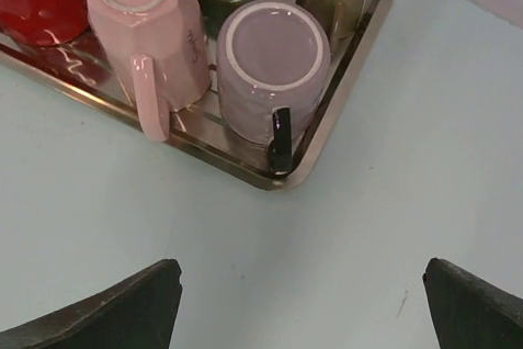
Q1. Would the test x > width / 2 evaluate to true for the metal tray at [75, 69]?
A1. no

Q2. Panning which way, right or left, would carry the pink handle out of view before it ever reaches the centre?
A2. right

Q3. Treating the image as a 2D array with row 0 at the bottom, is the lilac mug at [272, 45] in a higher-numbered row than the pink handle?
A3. yes

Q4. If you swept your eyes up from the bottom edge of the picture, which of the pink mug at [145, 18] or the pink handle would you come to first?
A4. the pink handle

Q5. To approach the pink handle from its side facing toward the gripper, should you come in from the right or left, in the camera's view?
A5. right

